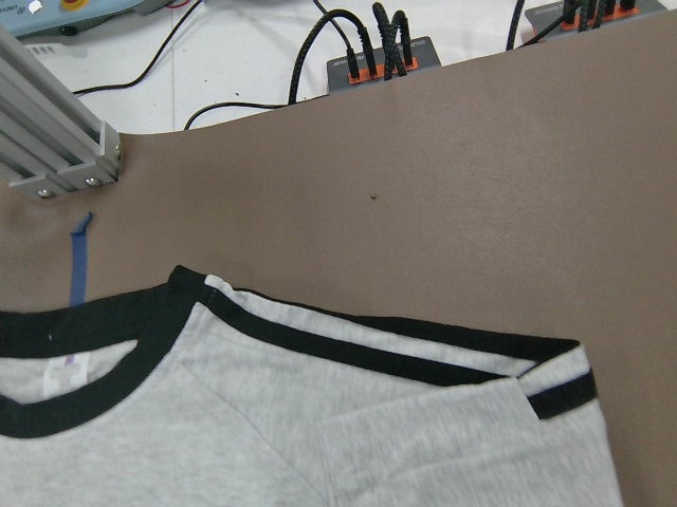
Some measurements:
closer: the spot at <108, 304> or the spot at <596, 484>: The spot at <596, 484>.
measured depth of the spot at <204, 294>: 0.269m.
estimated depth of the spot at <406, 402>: 0.229m.
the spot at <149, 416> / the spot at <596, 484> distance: 0.213m.
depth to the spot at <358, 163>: 0.293m.
